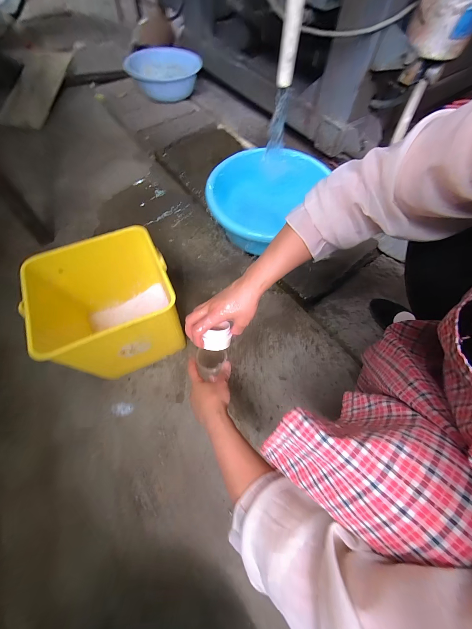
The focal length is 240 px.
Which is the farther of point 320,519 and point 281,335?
point 281,335

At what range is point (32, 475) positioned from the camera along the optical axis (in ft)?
1.59

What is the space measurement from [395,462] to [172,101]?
4.964 feet

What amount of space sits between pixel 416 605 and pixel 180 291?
2.198ft

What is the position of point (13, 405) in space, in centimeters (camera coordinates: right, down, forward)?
(-54.1, 22.0, 58.1)

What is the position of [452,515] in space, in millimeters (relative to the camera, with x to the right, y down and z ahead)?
(144, 134, 159)

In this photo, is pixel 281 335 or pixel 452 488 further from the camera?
pixel 281 335

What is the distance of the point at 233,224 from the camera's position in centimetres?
64.6

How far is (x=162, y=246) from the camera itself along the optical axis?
0.76m

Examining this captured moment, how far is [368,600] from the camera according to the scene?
16.9 cm

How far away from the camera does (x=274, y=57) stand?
4.195 feet

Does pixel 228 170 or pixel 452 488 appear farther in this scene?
pixel 228 170

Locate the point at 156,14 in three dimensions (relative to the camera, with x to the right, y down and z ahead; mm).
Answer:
(-391, -1483, 1183)

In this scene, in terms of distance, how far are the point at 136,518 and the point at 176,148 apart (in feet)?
3.94

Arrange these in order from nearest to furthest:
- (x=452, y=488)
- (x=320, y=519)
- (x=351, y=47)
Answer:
1. (x=452, y=488)
2. (x=320, y=519)
3. (x=351, y=47)

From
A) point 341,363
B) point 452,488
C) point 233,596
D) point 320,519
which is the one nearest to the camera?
point 452,488

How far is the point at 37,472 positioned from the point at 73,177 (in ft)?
3.15

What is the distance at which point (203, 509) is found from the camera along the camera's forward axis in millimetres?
476

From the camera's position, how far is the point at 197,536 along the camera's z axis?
1.487 ft

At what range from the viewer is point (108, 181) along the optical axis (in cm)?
94.0

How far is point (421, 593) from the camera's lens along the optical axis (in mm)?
150

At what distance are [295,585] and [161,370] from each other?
46.9 centimetres

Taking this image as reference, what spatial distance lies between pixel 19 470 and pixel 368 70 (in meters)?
1.40
